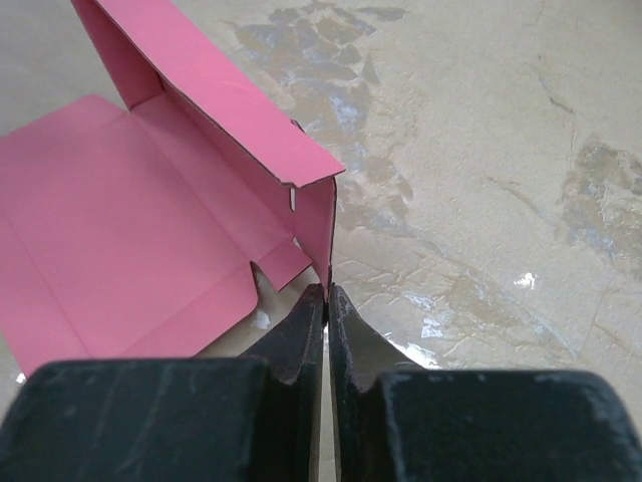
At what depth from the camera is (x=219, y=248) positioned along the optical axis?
19.8 centimetres

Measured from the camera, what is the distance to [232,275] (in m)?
0.194

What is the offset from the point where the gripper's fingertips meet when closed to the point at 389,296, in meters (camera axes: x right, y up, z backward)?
(0.032, -0.007, -0.051)

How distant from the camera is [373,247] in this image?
20.9 centimetres

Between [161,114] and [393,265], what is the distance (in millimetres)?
155

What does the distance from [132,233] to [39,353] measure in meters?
0.066

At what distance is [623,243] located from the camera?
0.734ft

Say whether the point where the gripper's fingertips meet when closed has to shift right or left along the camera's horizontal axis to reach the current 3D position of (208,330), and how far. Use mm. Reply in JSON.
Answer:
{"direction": "left", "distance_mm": 55}

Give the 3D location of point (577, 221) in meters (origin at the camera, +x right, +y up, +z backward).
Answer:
(0.143, 0.015, -0.226)

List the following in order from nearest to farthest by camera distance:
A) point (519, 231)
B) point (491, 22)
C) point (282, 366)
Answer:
point (282, 366) → point (519, 231) → point (491, 22)

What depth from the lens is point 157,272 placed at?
19.0 cm

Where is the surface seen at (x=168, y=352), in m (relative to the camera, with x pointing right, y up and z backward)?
(-0.073, -0.048, -0.177)

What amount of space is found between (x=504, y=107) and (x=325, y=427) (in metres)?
0.229

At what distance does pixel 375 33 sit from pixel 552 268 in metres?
0.185

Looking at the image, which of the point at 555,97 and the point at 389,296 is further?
the point at 555,97

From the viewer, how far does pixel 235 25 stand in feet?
0.827

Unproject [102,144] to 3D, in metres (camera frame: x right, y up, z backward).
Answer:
(-0.123, 0.056, -0.213)

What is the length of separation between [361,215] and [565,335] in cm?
12.3

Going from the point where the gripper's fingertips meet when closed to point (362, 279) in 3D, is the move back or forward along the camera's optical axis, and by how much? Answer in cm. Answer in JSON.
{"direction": "forward", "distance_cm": 5.3}

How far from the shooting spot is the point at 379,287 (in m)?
0.202

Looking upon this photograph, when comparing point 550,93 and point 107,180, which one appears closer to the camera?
point 107,180

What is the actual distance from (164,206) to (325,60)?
0.136m

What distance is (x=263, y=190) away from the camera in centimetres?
20.4

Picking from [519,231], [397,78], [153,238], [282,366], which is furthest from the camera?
[397,78]

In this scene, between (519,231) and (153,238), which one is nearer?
(153,238)

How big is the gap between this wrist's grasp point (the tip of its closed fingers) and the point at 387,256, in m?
0.068

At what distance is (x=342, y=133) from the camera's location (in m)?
0.232
